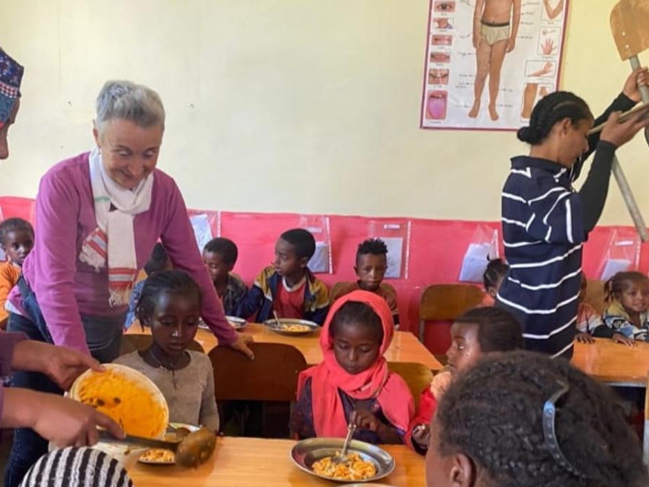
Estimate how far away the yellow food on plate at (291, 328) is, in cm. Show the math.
Edge pixels: (276, 327), (311, 329)
Physical size ~ 21.0 cm
Apparent size = sqrt((311 - 276)**2 + (329 - 327)**2) = 35 px
Focal length ~ 680 px
Depth = focal length * physical size / apparent size = 680 * 21.0 / 35 = 408.0 cm
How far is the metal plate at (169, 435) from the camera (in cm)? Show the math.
Edge pixels: (137, 461), (199, 427)
Physical size ~ 22.0 cm
Apparent size = sqrt((199 - 137)**2 + (461 - 427)**2) = 71 px
Depth = focal length * physical size / apparent size = 680 * 22.0 / 71 = 210.7 cm
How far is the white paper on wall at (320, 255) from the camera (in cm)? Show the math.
Edge pixels: (320, 241), (320, 274)
Physical size ~ 23.2 cm
Apparent size = 274 - 241 = 33 px
Depth = focal length * physical size / apparent size = 680 * 23.2 / 33 = 478.1 cm
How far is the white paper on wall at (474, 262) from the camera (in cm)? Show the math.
Edge pixels: (485, 242), (467, 282)
Physical size ~ 30.5 cm
Apparent size = sqrt((485 - 467)**2 + (282 - 242)**2) = 44 px
Depth = focal length * physical size / apparent size = 680 * 30.5 / 44 = 471.4 cm
